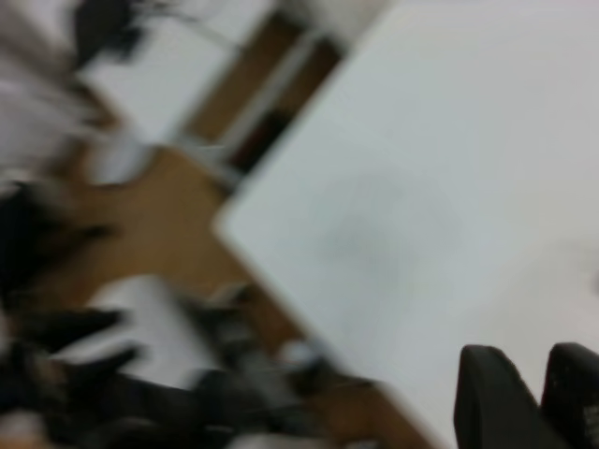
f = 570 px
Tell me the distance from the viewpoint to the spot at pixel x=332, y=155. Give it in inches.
36.6 in
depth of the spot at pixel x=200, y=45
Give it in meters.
1.499 m
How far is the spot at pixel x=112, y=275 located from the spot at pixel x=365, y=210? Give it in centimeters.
207.6 cm
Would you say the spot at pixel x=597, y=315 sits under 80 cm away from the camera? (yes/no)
Yes
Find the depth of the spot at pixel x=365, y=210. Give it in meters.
0.847 m
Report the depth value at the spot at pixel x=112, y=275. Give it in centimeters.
267.4 cm
